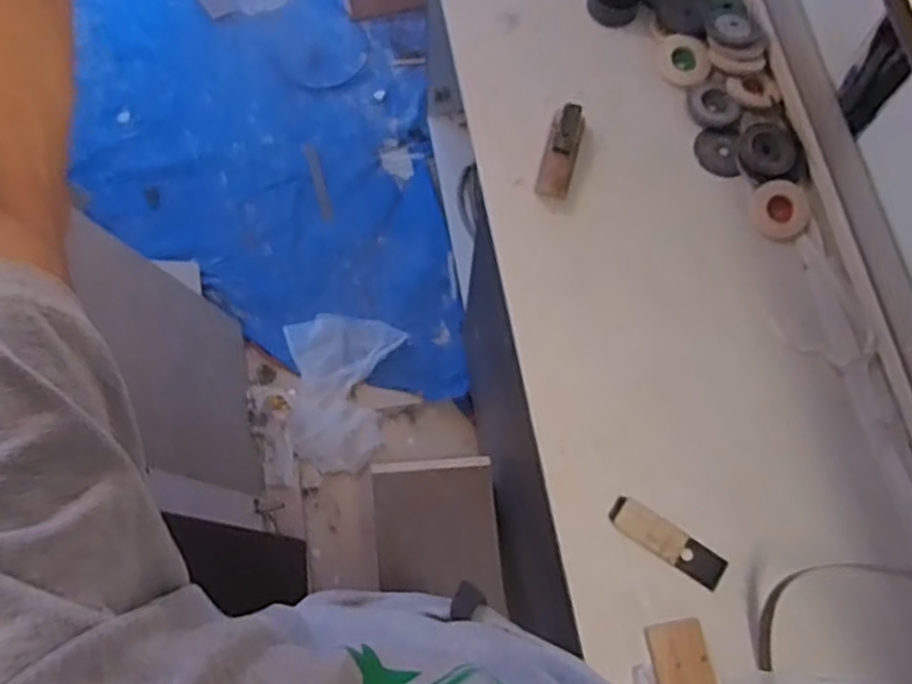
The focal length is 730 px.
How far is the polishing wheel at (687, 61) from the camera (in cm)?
128.0
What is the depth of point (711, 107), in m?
1.238
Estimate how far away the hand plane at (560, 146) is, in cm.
118.8
